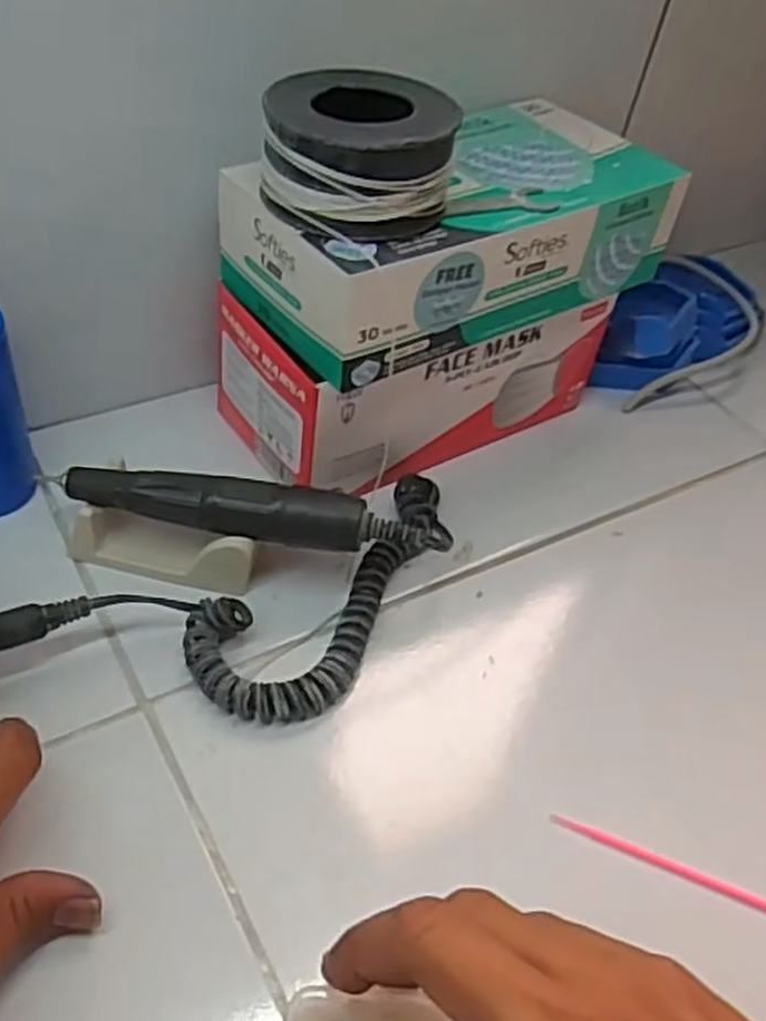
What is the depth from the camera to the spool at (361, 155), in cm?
36.8
